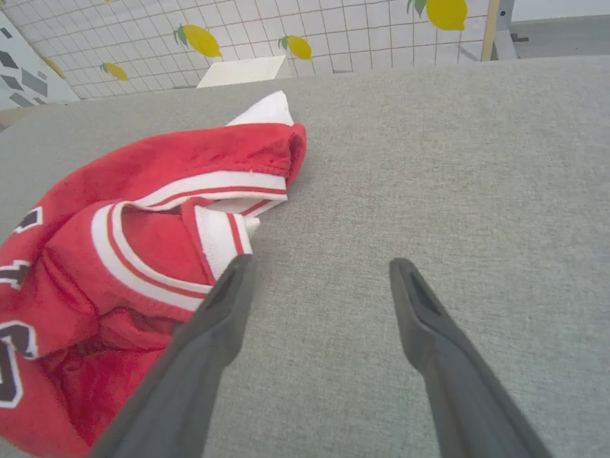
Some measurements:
<question>So how much further back is point column 123, row 135 than the shirt at column 75, row 263, then (inches)? A rough figure will do.</question>
<answer>8in</answer>
<question>The shirt at column 75, row 263 is how far from point column 583, row 345 (inches)? A rough figure will do.</question>
<answer>10in</answer>
<question>Depth estimate for point column 370, row 450, please. Give it in inches. A rough figure will do.</question>
<answer>6in</answer>
<question>Of point column 473, row 284 and point column 258, row 34, which one is farther from the camera?</question>
<answer>point column 258, row 34</answer>
<question>Find out if point column 463, row 215 is farther than 12in from the camera</question>
<answer>no</answer>
<question>So how far away from us is point column 499, row 327 in this picture (inches)? A rough figure will do.</question>
<answer>7in</answer>
<question>In this picture, how far from the camera is point column 583, row 345 (inches)? A rough figure will do.</question>
<answer>6in</answer>
<question>Quick check: how far is point column 370, row 450 from point column 123, row 135 (inches)? A rough figure will do.</question>
<answer>15in</answer>
